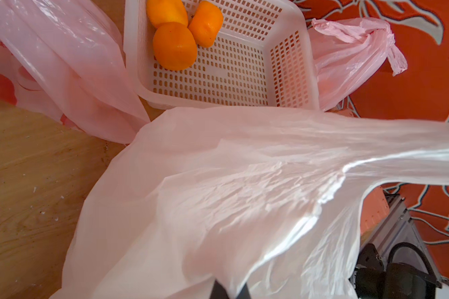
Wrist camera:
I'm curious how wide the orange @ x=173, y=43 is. roughly 7.1 cm
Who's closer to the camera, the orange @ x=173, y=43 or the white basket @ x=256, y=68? That would be the orange.
